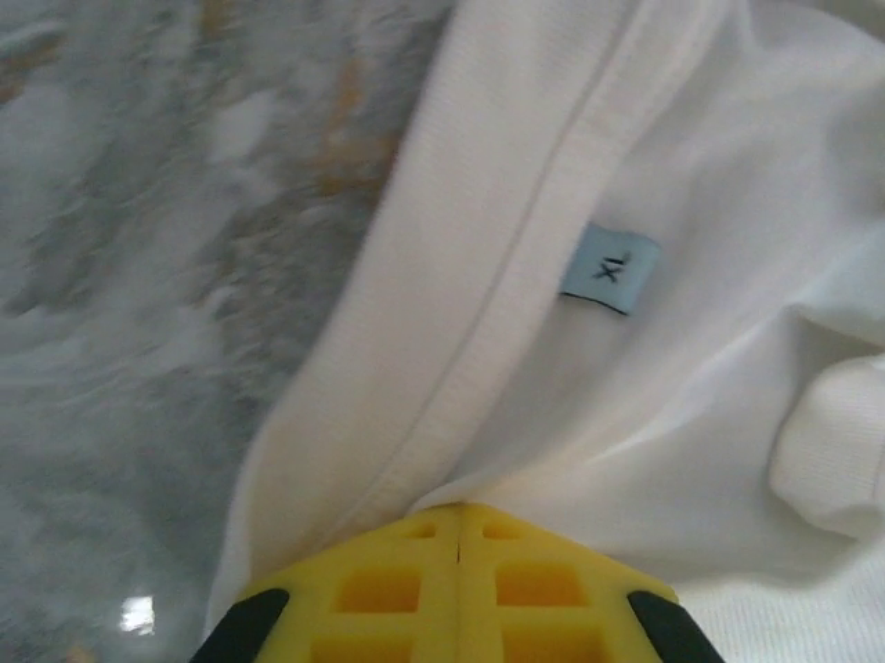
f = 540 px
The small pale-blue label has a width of 13 mm.
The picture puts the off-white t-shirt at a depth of 97 mm.
